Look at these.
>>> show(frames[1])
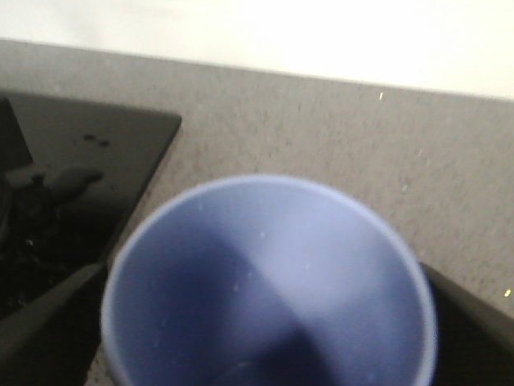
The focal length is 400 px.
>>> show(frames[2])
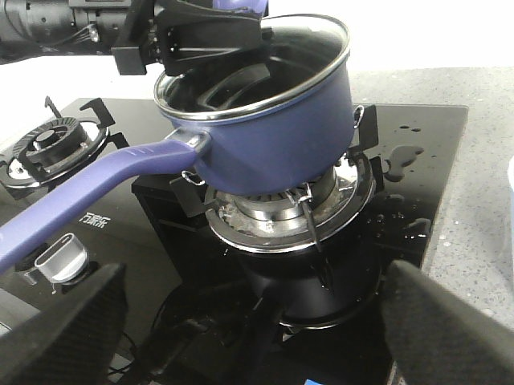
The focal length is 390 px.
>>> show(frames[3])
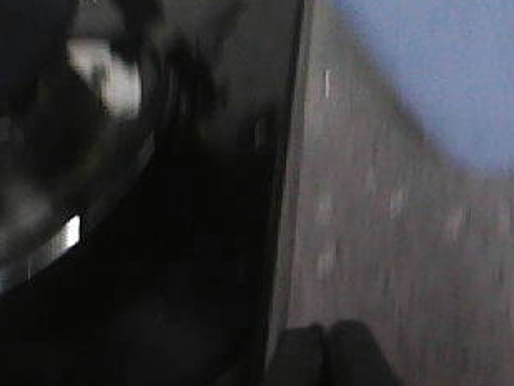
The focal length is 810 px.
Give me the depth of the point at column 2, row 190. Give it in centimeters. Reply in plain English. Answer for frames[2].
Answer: About 61.4 cm from the camera.
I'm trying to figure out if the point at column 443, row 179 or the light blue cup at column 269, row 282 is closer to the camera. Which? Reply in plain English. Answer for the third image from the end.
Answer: It looks like the light blue cup at column 269, row 282 is nearer.
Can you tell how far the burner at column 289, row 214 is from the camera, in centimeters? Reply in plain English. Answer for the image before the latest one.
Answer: I'd estimate 35.4 cm.
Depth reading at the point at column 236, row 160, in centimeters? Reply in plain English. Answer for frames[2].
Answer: Estimated at 28.7 cm.
